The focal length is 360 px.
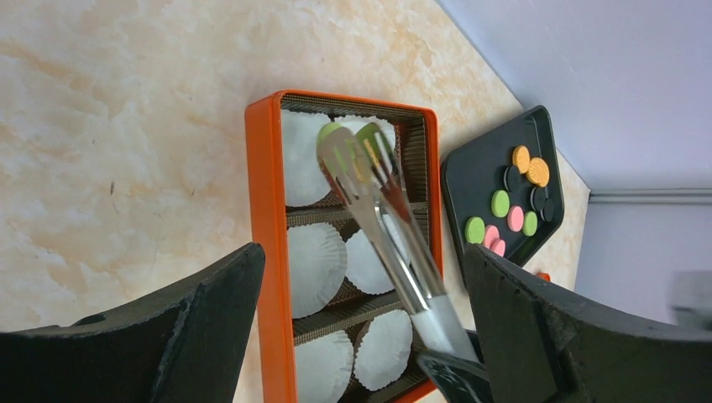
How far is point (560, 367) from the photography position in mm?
75

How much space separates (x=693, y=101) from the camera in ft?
1.83

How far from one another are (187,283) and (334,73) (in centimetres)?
33.0

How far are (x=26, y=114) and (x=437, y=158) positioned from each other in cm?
35.1

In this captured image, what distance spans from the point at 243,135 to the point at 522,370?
0.29 meters

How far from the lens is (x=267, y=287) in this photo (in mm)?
308

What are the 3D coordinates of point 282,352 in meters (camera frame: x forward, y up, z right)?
(0.297, -0.124, -0.065)

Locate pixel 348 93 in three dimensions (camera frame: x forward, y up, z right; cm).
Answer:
(40.0, 11.9, -1.6)

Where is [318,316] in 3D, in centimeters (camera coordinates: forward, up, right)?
(35.0, -11.1, -4.2)

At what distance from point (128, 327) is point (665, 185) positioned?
1.04 m

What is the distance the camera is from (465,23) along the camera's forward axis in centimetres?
54.0

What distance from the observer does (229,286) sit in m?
0.11

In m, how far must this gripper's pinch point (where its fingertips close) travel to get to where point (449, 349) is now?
0.14

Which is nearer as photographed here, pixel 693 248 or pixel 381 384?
pixel 381 384

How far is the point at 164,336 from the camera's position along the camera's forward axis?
0.07m

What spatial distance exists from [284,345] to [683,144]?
779 millimetres

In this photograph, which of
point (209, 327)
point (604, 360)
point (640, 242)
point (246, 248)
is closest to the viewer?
point (604, 360)

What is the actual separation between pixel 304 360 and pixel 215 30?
1.046 ft

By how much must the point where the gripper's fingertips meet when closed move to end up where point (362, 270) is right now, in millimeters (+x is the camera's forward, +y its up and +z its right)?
(256, -58, 0)

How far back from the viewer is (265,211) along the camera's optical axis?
30.1 cm

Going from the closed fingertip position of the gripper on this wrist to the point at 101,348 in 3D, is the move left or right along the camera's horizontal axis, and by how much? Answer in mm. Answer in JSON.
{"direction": "left", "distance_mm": 41}

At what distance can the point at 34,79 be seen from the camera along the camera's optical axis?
0.768ft

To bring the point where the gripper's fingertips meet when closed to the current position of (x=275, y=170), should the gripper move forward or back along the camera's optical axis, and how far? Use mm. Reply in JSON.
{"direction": "forward", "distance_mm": 137}

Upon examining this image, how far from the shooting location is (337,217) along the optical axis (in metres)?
0.34

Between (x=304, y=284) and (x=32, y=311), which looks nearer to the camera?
(x=32, y=311)

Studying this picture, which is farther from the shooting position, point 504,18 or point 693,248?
point 693,248

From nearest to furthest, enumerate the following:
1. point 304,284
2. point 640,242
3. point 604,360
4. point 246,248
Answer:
1. point 604,360
2. point 246,248
3. point 304,284
4. point 640,242
